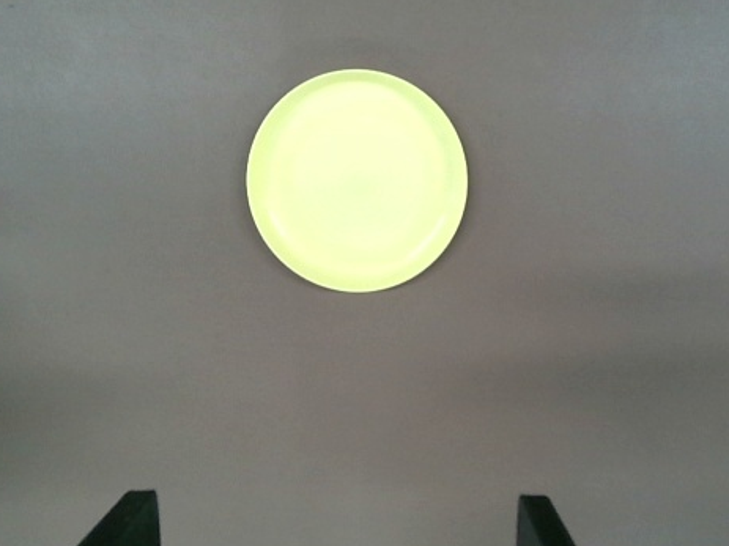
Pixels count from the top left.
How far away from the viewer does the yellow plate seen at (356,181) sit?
20.8 in
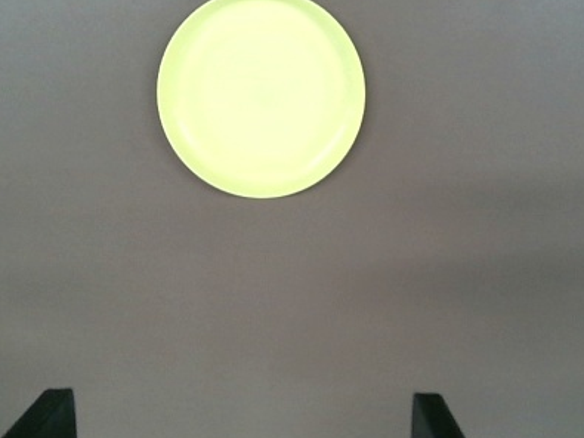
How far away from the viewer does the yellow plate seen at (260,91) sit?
20.4 in
